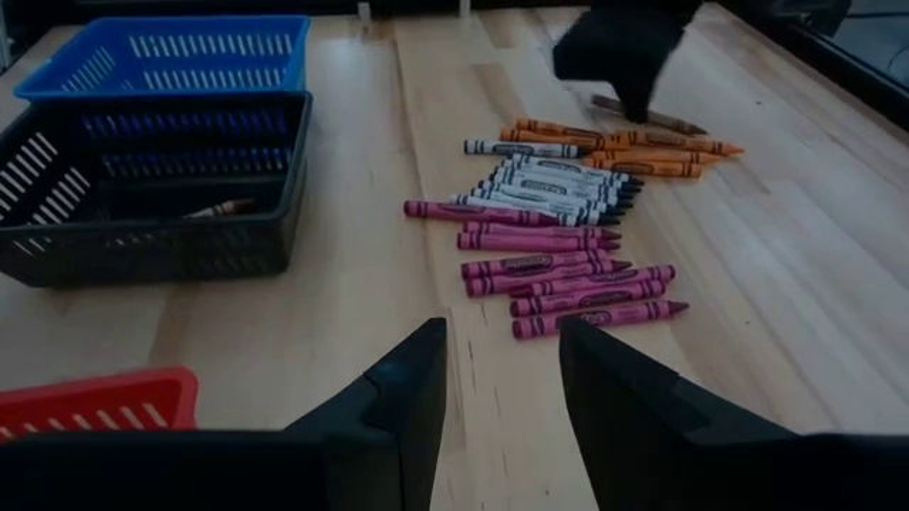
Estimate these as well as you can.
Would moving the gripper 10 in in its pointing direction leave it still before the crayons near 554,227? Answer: nope
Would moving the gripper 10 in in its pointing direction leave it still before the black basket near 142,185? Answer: nope
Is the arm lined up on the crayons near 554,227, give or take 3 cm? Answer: nope
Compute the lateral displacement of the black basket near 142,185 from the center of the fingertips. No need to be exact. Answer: Looks like 0.21 m left.
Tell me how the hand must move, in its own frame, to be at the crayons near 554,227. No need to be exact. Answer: It's 0.04 m right, 0.02 m down and 0.16 m forward.
